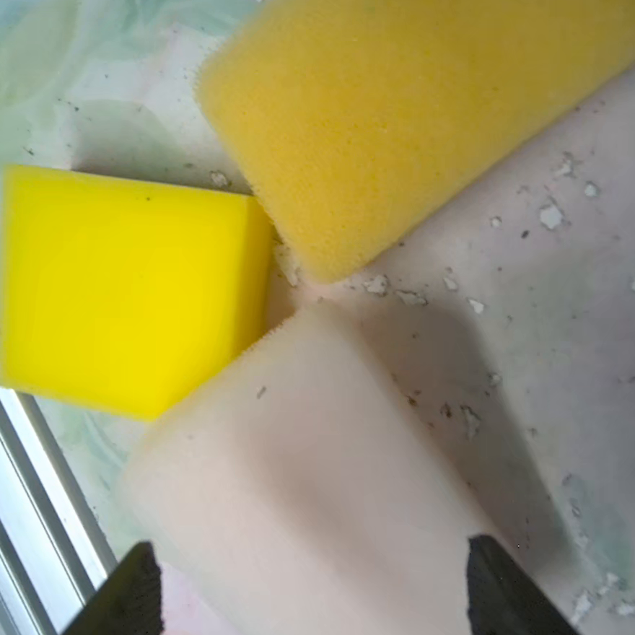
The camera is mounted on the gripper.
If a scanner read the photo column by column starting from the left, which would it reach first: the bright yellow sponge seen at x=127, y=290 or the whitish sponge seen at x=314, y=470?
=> The bright yellow sponge.
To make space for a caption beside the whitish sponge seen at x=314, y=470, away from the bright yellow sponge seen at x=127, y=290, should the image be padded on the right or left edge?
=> Right.
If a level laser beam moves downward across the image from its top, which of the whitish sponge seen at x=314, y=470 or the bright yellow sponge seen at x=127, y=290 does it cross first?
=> The bright yellow sponge.
